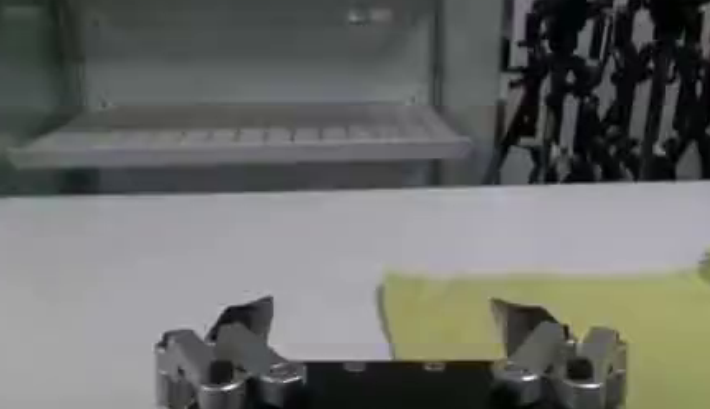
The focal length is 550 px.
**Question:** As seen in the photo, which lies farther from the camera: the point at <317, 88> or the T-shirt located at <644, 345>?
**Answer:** The point at <317, 88>.

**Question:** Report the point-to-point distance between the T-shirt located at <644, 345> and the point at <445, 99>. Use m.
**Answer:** 1.00 metres.

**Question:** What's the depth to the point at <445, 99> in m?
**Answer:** 1.30 metres.

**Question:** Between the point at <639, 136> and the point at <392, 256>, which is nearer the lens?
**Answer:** The point at <392, 256>.

